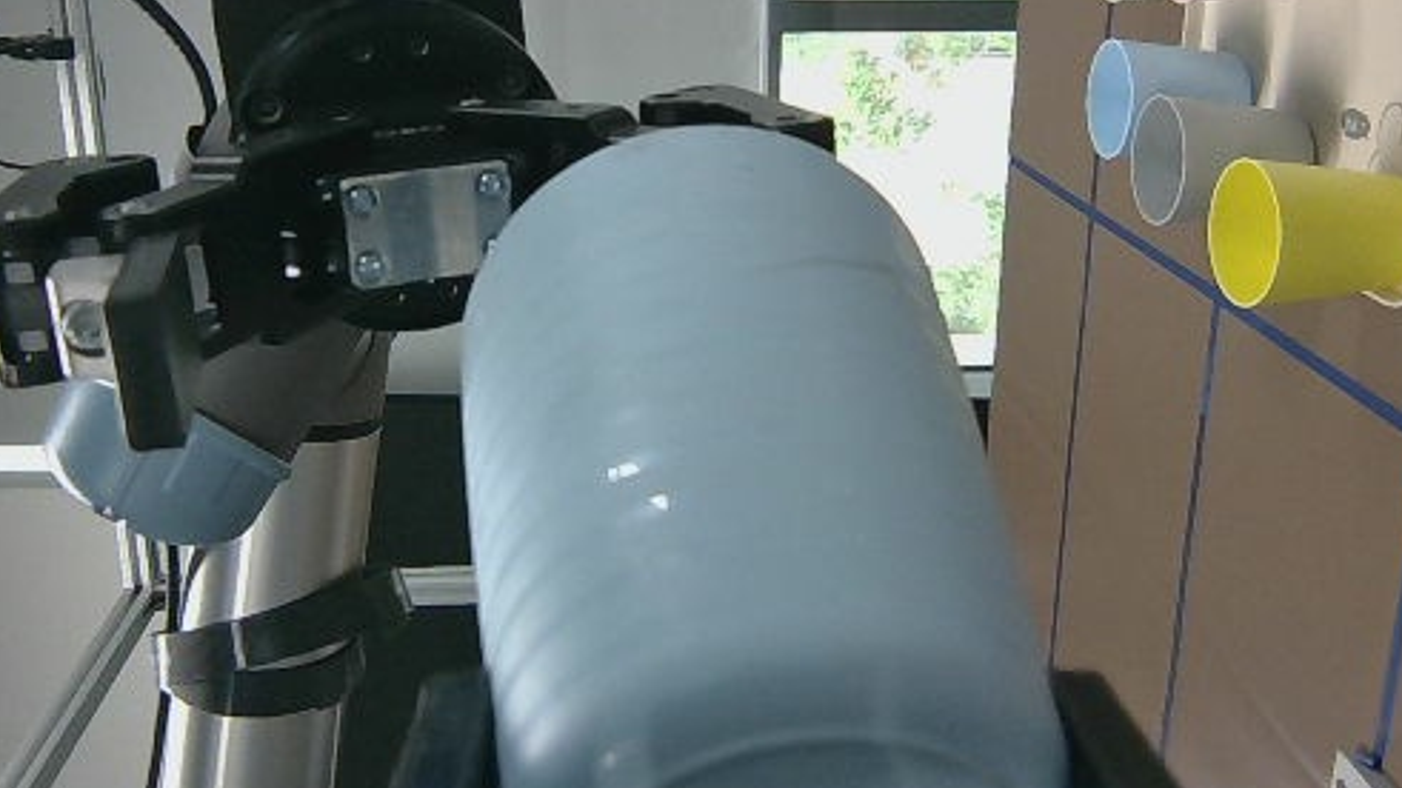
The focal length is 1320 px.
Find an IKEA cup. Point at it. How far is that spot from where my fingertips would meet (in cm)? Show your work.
Where the fingertips would meet: pixel (768, 747), depth ~ 16.0 cm
IKEA cup: pixel (1129, 72), depth ~ 83.9 cm
Forward = object depth - fingertip depth = 83.9 - 16.0 = 67.9 cm
Right of the fingertips ~ 27.5 cm
Down from the fingertips ~ -17.4 cm
Total distance = sqrt(forward**2 + right**2 + down**2) = sqrt(67.9**2 + 27.5**2 + (-17.4)**2) = 75.3 cm
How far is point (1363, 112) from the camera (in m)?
0.710
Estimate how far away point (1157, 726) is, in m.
1.011
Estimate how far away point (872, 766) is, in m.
0.122
